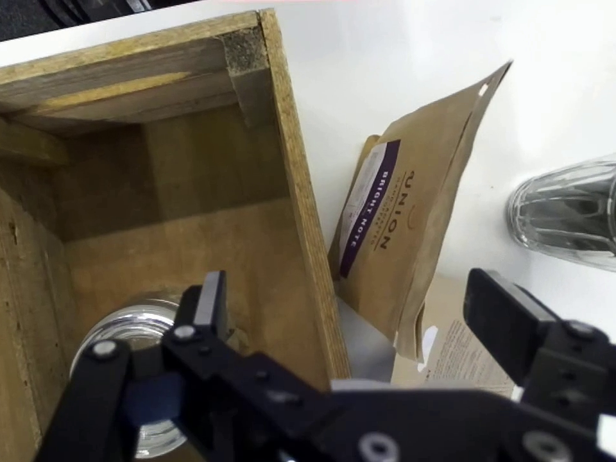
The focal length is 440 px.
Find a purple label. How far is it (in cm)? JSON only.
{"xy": [379, 188], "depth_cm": 28.4}
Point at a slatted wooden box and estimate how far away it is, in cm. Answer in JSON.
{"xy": [105, 158], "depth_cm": 37.7}
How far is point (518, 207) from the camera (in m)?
0.341
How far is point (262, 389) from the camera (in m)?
0.087
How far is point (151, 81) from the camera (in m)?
0.281
